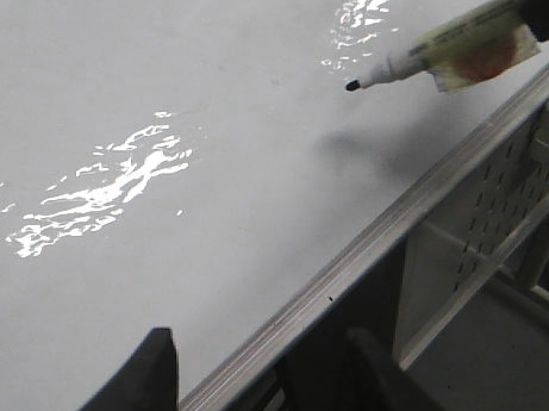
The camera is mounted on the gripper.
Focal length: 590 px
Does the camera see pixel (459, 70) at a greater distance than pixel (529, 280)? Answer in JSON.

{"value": false}

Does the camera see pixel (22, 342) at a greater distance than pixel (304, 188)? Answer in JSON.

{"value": false}

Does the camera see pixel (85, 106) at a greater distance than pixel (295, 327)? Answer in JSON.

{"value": false}

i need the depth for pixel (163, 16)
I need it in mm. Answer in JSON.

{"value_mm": 282}

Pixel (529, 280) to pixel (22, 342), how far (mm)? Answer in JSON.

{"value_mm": 1081}

